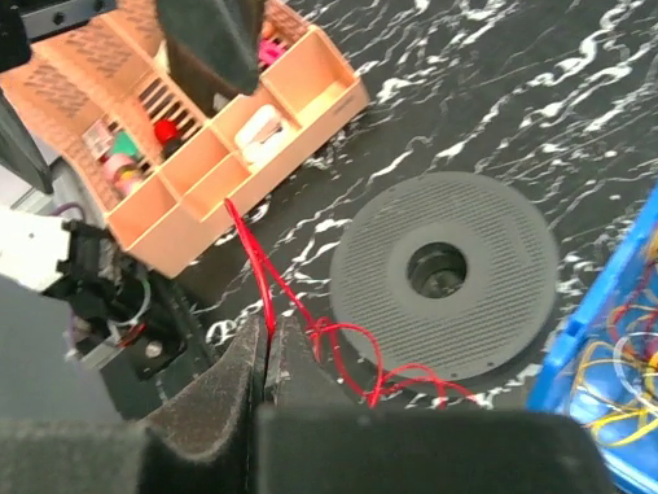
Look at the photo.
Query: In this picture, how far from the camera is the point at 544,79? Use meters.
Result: It's about 0.626 meters away.
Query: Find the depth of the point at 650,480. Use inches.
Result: Somewhere near 15.5 inches.
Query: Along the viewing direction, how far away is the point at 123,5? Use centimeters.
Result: I'd say 71.2 centimeters.
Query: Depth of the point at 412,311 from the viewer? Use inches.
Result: Maybe 19.3 inches.
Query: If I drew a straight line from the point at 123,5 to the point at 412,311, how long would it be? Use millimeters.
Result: It's about 543 millimeters.
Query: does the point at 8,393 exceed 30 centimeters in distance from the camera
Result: Yes.
